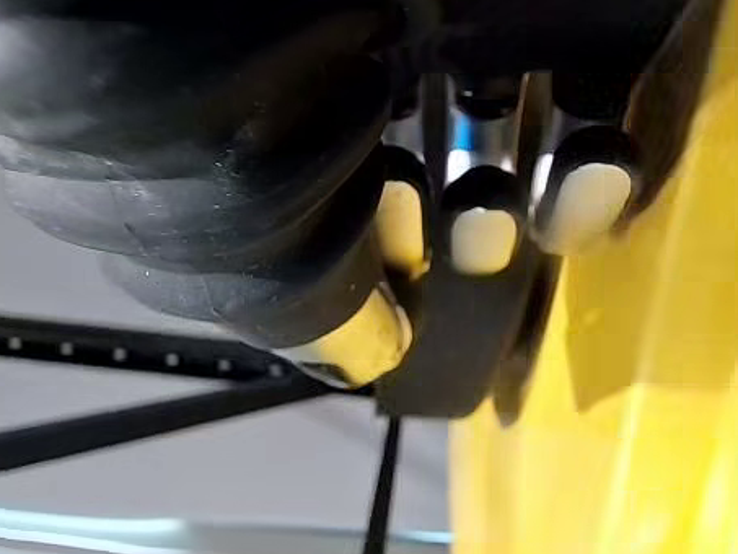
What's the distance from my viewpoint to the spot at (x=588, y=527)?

about 12.7 centimetres

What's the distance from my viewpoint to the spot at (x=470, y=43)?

about 7.6 centimetres

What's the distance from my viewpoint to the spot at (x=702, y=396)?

about 9.4 centimetres

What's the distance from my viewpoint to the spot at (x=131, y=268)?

about 6.8 centimetres

